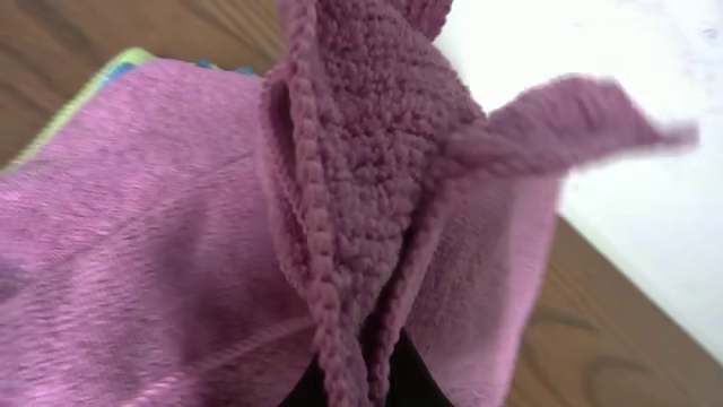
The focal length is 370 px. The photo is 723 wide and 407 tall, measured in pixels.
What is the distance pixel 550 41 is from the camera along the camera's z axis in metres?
0.230

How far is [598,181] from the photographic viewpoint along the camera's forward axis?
29.9cm

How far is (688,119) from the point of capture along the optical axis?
0.770 ft

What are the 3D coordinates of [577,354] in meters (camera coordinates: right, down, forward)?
(0.176, 0.124, 0.300)

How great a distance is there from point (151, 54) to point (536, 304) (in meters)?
0.306

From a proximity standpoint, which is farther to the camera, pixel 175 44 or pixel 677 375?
pixel 677 375

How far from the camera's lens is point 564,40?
227mm

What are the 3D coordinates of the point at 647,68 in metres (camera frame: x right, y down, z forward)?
(0.173, -0.083, 0.221)

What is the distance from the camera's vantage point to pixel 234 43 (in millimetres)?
208

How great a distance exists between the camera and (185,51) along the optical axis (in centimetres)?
19.4

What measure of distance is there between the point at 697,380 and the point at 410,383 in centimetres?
48.9

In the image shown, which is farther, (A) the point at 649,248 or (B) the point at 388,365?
(A) the point at 649,248

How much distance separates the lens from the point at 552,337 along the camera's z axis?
29.0 centimetres

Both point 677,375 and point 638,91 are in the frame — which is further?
point 677,375

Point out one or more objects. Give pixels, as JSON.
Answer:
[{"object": "cloth", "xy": [373, 170]}]

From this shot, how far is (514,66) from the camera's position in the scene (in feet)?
0.827

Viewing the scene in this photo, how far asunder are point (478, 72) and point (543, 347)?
0.215 m

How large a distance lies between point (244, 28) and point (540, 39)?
0.183m
